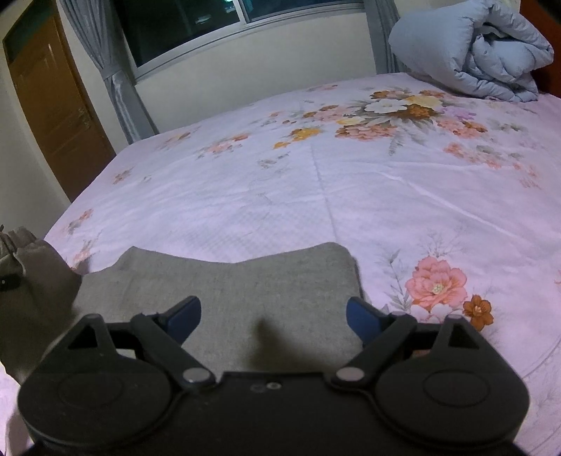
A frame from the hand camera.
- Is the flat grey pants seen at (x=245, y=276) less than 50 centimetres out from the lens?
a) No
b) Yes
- b
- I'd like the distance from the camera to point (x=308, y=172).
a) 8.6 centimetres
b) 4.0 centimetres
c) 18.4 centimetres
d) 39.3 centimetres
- d
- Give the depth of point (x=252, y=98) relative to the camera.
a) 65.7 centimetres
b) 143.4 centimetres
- b
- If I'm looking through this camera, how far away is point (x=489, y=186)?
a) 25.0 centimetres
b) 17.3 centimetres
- a
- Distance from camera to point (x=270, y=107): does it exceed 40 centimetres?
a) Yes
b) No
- a
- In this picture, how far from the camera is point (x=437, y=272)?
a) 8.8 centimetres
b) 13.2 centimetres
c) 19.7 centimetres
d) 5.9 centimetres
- c
